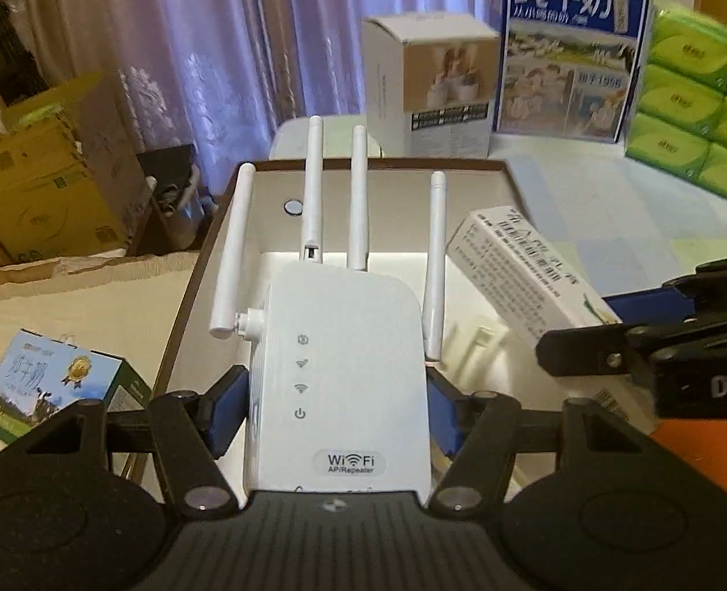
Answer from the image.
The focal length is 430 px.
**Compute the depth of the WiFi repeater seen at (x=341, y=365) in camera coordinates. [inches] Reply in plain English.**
From where the picture was taken, the WiFi repeater seen at (x=341, y=365) is about 5.0 inches away.

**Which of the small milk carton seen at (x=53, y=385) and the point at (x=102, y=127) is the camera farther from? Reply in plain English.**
In this photo, of the small milk carton seen at (x=53, y=385) and the point at (x=102, y=127), the more distant one is the point at (x=102, y=127).

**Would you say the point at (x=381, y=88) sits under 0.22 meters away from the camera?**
no

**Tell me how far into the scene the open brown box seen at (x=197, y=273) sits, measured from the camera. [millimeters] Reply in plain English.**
The camera is separated from the open brown box seen at (x=197, y=273) by 291 millimeters.

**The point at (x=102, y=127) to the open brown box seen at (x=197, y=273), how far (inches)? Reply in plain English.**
The vector from the point at (x=102, y=127) to the open brown box seen at (x=197, y=273) has a length of 32.7 inches.

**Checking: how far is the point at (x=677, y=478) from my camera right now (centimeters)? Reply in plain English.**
The depth of the point at (x=677, y=478) is 5.7 centimeters.

